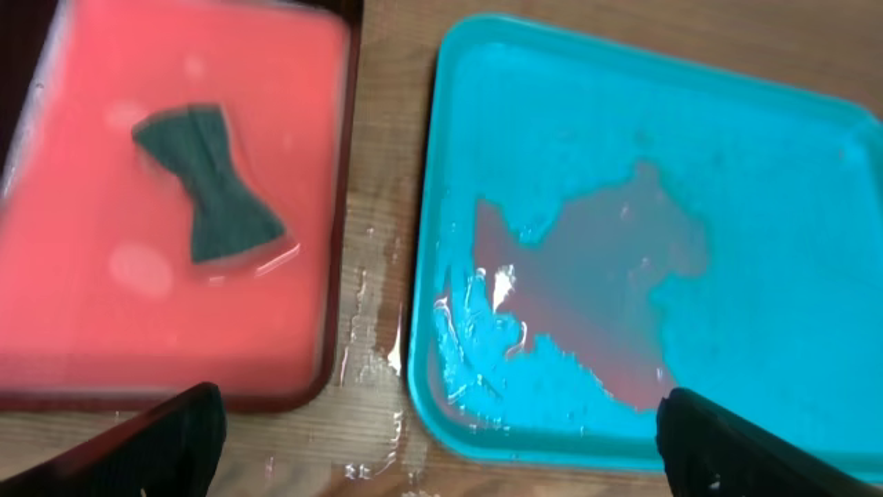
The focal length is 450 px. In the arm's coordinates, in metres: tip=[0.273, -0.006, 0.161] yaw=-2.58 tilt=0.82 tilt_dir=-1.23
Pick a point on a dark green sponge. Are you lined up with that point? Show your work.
Dark green sponge: pixel (182, 137)
Going straight down, the gripper lands at: (371, 405)
Offset right in the picture ≈ -0.113 m
Offset up in the picture ≈ 0.135 m
Picture right, in the arm's axes = (cos(yaw), sin(yaw)) = (cos(-2.58), sin(-2.58)) = (-0.846, -0.533)
Picture up, in the arm's axes = (-sin(yaw), cos(yaw)) = (0.533, -0.846)
Move = offset right × picture right + offset up × picture up = -0.113 × (-0.846, -0.533) + 0.135 × (0.533, -0.846) = (0.168, -0.054) m
Target = tip + move = (0.273, -0.006) + (0.168, -0.054) = (0.441, -0.060) m
Distance to move = √(0.168² + (-0.054)²) = 0.176 m
Lined up (within 0.02 m)? 0.176 ≥ 0.02, so no
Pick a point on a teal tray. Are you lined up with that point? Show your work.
Teal tray: pixel (651, 247)
Going straight down, the gripper lands at: (371, 405)
Offset right in the picture ≈ 0.190 m
Offset up in the picture ≈ 0.109 m
Picture right, in the arm's axes = (cos(yaw), sin(yaw)) = (cos(-2.58), sin(-2.58)) = (-0.846, -0.533)
Picture up, in the arm's axes = (-sin(yaw), cos(yaw)) = (0.533, -0.846)
Move = offset right × picture right + offset up × picture up = 0.190 × (-0.846, -0.533) + 0.109 × (0.533, -0.846) = (-0.103, -0.193) m
Target = tip + move = (0.273, -0.006) + (-0.103, -0.193) = (0.170, -0.199) m
Distance to move = √((-0.103)² + (-0.193)²) = 0.219 m
Lined up (within 0.02 m)? 0.219 ≥ 0.02, so no
